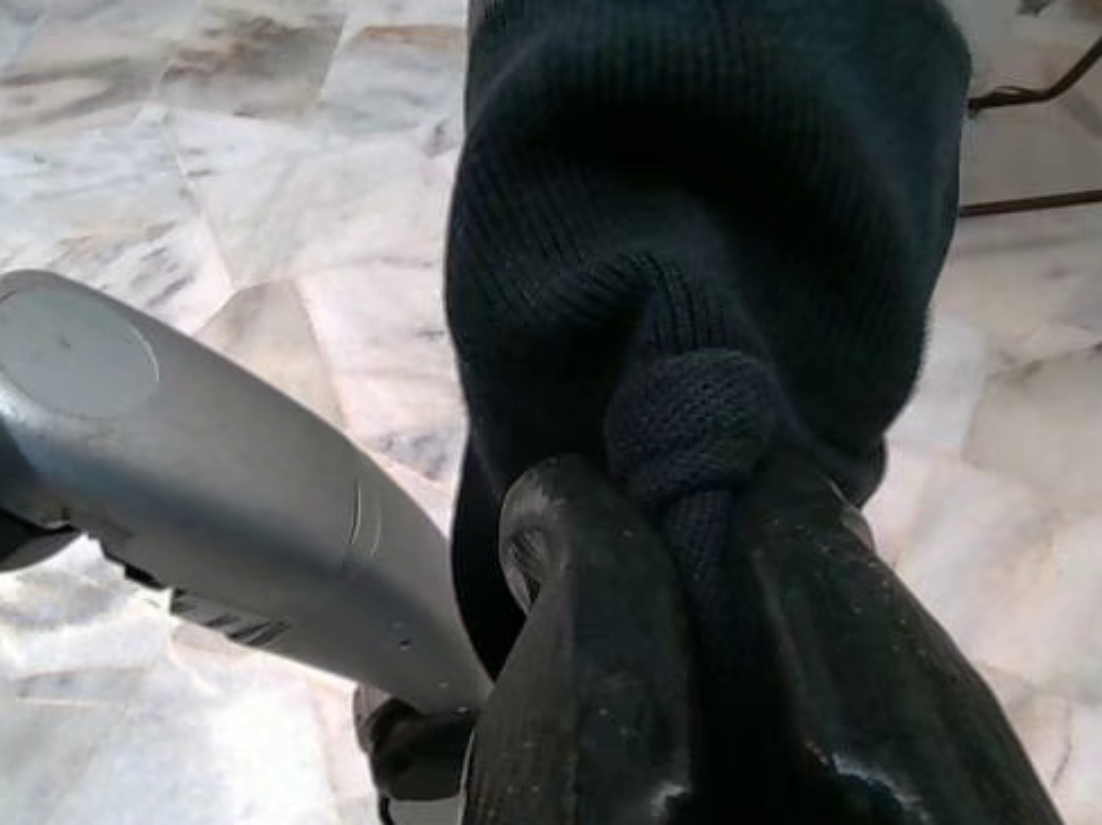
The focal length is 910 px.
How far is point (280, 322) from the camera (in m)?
1.254
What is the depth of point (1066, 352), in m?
1.184
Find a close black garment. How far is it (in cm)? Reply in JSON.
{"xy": [704, 209], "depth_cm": 9.1}
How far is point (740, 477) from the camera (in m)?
0.076
